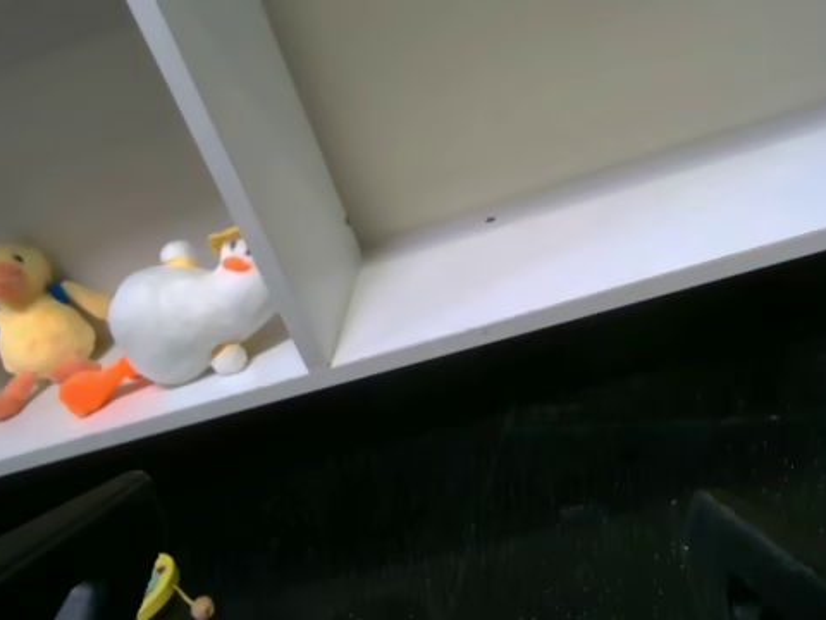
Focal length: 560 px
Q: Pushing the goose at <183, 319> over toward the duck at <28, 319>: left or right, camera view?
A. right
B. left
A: B.
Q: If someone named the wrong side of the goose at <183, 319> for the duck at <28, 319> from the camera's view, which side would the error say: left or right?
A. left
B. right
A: B.
